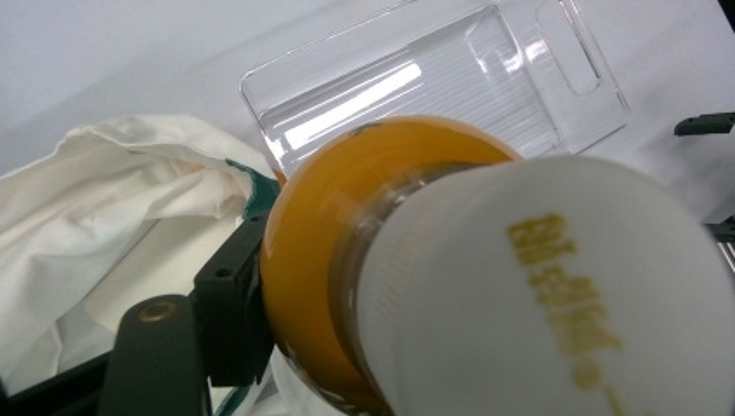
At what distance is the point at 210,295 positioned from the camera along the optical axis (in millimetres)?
80

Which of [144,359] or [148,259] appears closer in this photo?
[144,359]

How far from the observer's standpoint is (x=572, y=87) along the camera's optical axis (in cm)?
36.4

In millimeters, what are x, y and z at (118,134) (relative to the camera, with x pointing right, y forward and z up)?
(-133, 200, 40)

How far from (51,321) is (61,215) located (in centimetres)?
6.3

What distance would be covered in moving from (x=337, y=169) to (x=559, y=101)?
1.149 feet

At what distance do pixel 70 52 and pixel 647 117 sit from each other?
522mm

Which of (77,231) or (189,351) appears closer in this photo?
(189,351)

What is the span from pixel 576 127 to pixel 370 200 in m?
0.358

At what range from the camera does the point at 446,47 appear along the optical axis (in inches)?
13.42

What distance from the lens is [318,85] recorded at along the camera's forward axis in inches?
12.59

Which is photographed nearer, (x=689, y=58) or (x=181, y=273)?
(x=181, y=273)

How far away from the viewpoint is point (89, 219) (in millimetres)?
215

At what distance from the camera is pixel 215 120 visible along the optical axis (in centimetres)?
30.6

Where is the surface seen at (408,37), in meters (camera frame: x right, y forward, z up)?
(0.036, 0.334, 0.152)

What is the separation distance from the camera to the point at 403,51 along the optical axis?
1.094 ft

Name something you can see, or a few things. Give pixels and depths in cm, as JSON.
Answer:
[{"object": "tray", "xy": [522, 96], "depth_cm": 35.4}]

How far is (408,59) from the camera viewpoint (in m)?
0.334
